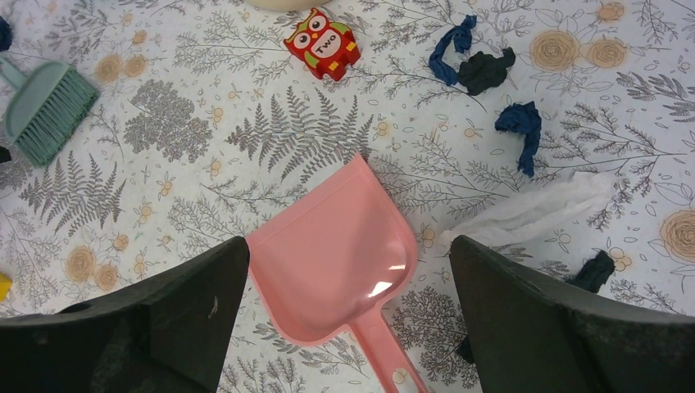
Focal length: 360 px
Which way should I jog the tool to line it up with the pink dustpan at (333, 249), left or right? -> left
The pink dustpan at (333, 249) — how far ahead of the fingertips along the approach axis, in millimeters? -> 91 millimeters
